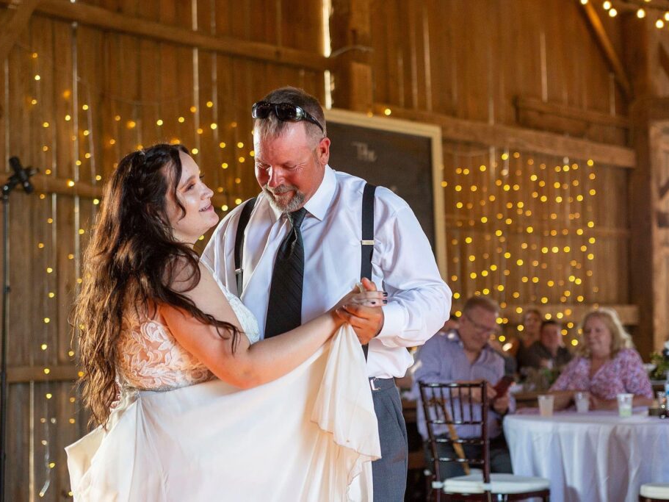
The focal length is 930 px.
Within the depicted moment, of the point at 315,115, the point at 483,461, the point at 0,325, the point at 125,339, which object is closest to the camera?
the point at 125,339

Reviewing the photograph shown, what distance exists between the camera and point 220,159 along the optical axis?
7.50m

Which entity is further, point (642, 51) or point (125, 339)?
point (642, 51)

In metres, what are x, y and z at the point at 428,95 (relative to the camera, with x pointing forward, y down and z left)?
(9.47, -1.58, -0.96)

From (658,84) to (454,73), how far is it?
10.7ft

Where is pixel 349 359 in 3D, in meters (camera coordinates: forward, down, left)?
(2.03, 0.24, -0.03)

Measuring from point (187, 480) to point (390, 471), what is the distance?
593mm

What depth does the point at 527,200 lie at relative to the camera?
34.2ft

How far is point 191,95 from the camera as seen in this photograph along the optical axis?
736cm

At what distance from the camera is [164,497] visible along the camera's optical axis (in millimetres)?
1917

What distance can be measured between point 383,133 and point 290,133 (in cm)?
578

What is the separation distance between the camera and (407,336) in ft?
7.34

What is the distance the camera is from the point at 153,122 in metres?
7.09

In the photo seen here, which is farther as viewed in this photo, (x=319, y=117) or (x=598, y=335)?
(x=598, y=335)

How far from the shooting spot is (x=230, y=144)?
756cm

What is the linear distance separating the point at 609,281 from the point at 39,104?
7.34 metres

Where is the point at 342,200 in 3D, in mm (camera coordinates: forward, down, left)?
(2461, -135, -21)

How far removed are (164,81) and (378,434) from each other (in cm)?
559

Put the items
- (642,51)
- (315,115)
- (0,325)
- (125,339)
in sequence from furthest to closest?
(642,51), (0,325), (315,115), (125,339)

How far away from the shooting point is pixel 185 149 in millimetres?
2160

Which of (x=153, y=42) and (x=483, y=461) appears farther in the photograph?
(x=153, y=42)

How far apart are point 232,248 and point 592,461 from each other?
117 inches

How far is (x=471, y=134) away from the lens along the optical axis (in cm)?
966
